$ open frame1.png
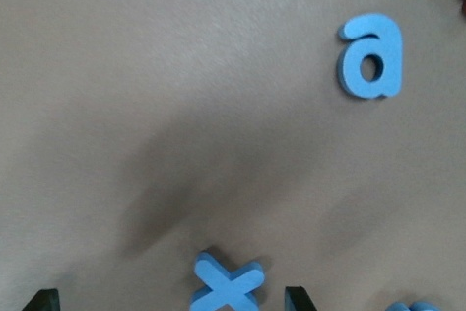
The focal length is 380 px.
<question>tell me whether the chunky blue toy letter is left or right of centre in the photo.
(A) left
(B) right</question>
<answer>B</answer>
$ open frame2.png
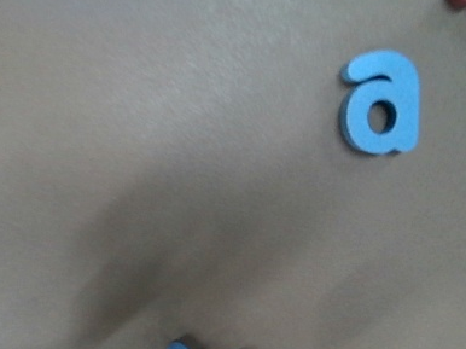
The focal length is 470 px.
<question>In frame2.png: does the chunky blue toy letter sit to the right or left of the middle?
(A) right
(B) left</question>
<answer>A</answer>
